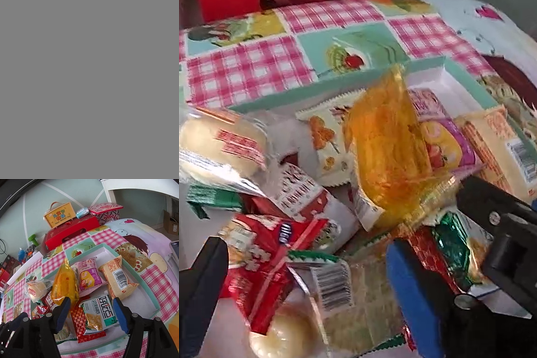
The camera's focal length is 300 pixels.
1. distance from the spot at 194,193 to the spot at 339,243? I need it in inches.
My estimate is 4.0 inches.
2. In three-dimensional space, how far apart are the spot at 529,260 and the spot at 384,339? I need it in inches.
About 4.2 inches, straight-line.
3. How far from the spot at 215,286 is the spot at 193,65? I need it in inches.
It's about 10.8 inches.
4. Depth of the spot at 215,286 from the viewer? I need it in inches.
3.6 inches, roughly.
5. What's the distance to the spot at 293,246 from the camera position? I need it in inches.
6.2 inches.
6. Can you tell if the spot at 193,65 is closer to the camera than the spot at 339,243?
No.
7. The spot at 529,260 or the spot at 194,193, which one's closer?
It looks like the spot at 529,260 is nearer.
